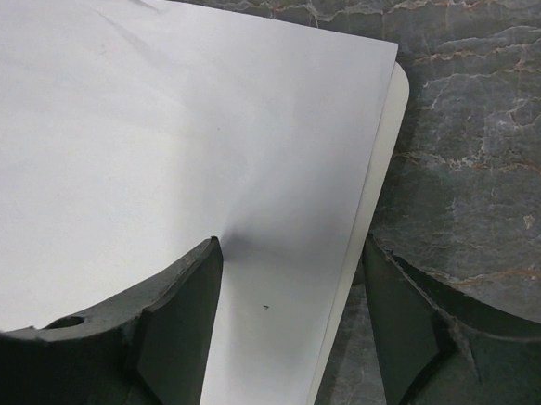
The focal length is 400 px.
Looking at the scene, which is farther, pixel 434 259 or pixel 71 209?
pixel 71 209

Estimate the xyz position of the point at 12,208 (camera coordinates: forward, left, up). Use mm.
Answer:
(186, 115, -3)

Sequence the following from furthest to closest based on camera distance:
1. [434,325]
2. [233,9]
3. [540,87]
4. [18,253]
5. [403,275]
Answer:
[18,253] → [233,9] → [540,87] → [403,275] → [434,325]

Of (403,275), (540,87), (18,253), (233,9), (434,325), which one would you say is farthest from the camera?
(18,253)

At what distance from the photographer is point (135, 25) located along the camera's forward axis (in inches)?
6.68

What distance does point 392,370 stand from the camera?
104 mm

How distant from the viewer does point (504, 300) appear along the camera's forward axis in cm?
15.1

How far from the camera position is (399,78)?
0.497ft

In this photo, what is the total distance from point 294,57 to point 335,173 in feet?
0.16

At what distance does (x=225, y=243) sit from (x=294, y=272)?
3.0cm

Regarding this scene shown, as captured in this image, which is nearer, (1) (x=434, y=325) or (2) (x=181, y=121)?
(1) (x=434, y=325)

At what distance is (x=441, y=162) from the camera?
15.3 cm

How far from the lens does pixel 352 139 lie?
0.15 meters

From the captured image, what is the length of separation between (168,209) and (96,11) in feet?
0.29

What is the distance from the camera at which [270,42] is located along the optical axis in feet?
0.52

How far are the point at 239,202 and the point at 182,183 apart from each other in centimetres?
2.5

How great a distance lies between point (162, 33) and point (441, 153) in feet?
0.40

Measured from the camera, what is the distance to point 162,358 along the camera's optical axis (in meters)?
0.09

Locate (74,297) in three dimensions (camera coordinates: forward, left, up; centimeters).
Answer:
(18.2, 8.6, -4.2)

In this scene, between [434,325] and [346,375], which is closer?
[434,325]

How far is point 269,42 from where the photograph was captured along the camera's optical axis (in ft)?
0.52

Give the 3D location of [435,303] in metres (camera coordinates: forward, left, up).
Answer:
(0.082, -0.035, -0.021)
